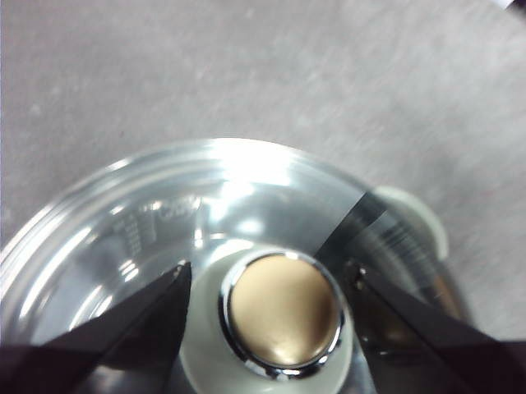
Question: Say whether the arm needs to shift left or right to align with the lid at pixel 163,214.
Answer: The lid at pixel 163,214? left.

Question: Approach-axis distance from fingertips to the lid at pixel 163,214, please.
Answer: Looks like 0.090 m.

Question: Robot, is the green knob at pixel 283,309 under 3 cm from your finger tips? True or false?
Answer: True

